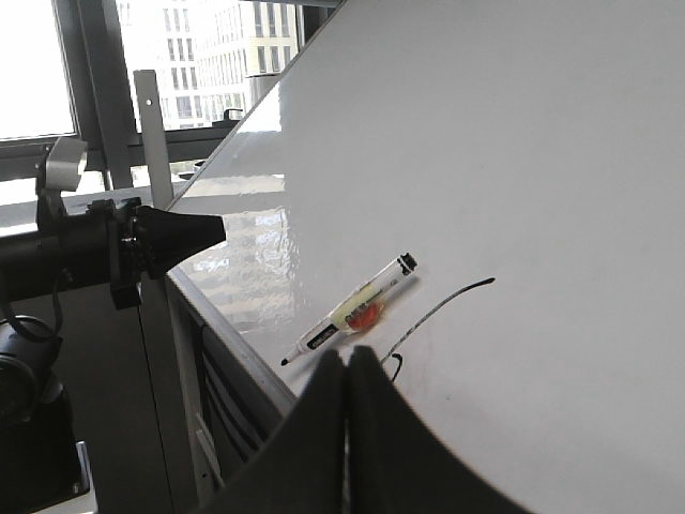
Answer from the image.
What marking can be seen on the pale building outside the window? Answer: The building's facade has rows of dark, rectangular windows.
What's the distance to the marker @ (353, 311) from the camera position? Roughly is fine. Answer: 42cm
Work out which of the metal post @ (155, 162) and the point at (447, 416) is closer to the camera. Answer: The point at (447, 416)
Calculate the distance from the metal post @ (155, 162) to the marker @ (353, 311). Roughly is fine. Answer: 69cm
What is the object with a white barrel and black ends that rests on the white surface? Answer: It is a marker pen.
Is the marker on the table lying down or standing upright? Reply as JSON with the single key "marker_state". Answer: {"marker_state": "lying down"}
